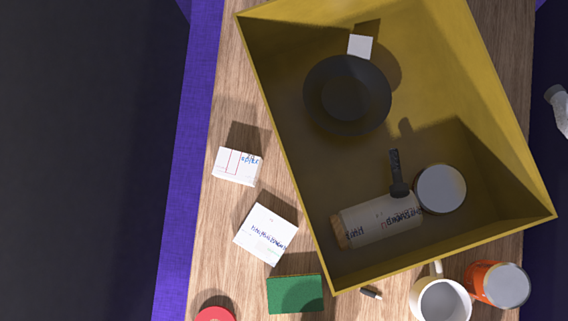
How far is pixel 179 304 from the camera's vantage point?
1.83 meters

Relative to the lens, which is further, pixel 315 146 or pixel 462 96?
pixel 315 146

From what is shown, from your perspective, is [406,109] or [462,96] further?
[406,109]

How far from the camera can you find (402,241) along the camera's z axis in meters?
0.94

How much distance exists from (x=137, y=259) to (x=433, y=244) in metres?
0.96

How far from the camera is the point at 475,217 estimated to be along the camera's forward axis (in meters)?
0.94

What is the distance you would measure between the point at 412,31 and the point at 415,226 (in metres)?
0.34

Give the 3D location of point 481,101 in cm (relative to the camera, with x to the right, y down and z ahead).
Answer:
(28.5, -8.5, 83.0)

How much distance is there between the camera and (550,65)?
1.40 meters

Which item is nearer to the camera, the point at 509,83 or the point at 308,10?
the point at 308,10

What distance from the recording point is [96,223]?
4.263 feet

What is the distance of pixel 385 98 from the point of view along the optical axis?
0.93 meters

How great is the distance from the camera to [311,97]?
924mm

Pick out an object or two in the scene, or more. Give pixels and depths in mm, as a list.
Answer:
- can [440, 188]: 917 mm
- plate [347, 95]: 941 mm
- cube [360, 46]: 953 mm
- mug [439, 297]: 927 mm

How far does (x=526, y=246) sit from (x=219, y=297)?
0.87m

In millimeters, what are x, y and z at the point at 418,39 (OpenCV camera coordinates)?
(232, -209, 988)

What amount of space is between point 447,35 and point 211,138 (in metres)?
0.42

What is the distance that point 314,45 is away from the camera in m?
1.00
